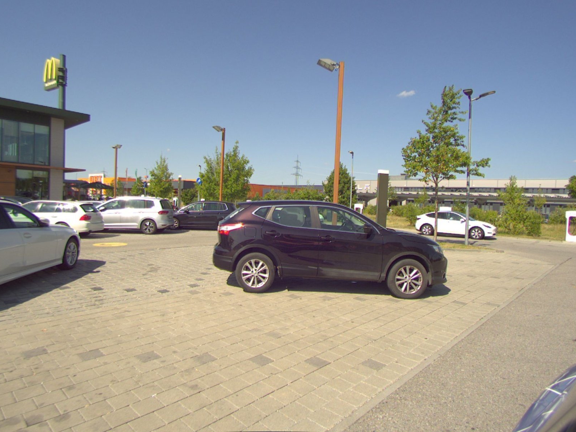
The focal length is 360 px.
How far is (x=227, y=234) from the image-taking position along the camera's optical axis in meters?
6.10

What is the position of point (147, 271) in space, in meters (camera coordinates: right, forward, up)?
(-2.93, 7.31, -1.12)

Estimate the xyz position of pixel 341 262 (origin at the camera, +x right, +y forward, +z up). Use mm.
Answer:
(913, 6185, -762)

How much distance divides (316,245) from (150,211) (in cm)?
1194

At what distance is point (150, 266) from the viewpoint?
796 cm

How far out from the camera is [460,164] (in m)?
14.9

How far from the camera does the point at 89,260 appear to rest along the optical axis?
8342 mm

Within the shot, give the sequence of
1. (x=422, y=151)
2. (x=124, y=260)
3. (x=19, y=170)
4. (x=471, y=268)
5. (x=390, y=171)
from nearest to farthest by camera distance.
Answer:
(x=124, y=260) → (x=471, y=268) → (x=422, y=151) → (x=390, y=171) → (x=19, y=170)

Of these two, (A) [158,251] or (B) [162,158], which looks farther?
(B) [162,158]

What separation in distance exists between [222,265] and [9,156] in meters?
35.4

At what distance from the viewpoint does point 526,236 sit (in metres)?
23.4

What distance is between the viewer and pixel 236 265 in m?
6.25

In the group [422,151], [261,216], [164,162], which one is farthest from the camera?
[164,162]

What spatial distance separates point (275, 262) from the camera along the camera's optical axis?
635 cm

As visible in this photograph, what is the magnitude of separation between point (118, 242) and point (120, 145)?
800 inches

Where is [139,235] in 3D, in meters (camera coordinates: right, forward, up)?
(-6.41, 15.07, -0.81)

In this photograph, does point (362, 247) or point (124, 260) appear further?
point (124, 260)

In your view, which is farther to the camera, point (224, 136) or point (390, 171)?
point (224, 136)

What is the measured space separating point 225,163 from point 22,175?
23261mm

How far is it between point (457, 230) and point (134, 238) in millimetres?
18864

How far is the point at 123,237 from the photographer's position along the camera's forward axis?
45.2 feet

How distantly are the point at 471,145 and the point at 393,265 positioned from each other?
1100cm

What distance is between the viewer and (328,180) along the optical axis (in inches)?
1509
